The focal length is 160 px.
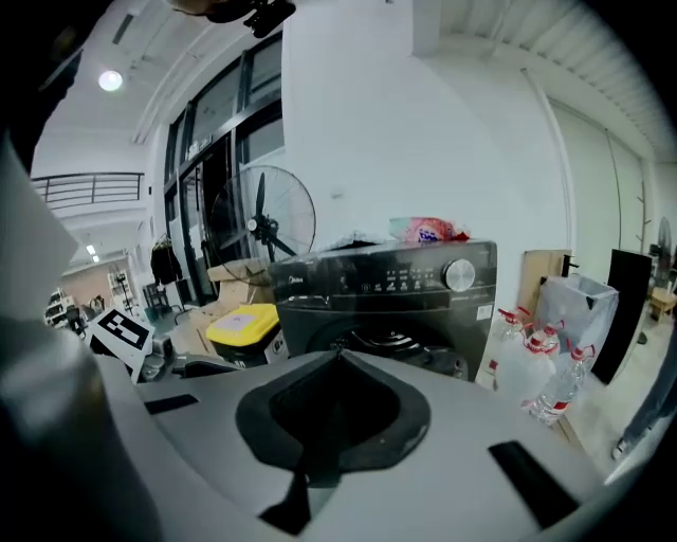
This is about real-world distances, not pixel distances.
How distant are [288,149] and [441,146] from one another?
3.681 feet

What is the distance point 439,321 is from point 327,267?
283 mm

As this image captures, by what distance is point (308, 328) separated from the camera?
17.21 inches

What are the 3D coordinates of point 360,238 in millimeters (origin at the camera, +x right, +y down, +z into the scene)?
(77, -126, 579)

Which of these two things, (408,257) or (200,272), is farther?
(200,272)

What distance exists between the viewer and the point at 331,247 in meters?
0.591

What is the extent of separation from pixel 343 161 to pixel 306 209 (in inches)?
18.10

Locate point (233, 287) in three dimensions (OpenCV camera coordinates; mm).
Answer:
(-983, 136, 1327)

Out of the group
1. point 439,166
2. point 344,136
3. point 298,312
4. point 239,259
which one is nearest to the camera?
point 298,312

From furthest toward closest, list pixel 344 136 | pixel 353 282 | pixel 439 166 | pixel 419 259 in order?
1. pixel 344 136
2. pixel 439 166
3. pixel 353 282
4. pixel 419 259

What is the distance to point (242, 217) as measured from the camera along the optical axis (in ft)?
5.500

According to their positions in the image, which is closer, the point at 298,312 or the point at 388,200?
the point at 298,312

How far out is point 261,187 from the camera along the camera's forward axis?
34.48 inches

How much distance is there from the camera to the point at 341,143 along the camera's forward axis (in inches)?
37.49

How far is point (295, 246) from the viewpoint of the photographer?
3.212ft

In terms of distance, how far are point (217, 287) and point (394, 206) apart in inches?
97.75

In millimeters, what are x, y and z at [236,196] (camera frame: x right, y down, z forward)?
(-1188, -884, 1563)

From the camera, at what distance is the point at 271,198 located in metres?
0.931

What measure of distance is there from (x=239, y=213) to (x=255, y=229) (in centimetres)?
109.2

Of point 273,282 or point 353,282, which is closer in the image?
point 353,282

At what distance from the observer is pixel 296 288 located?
16.54 inches

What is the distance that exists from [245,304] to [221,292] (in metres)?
0.418

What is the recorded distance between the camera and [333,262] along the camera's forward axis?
36.2cm
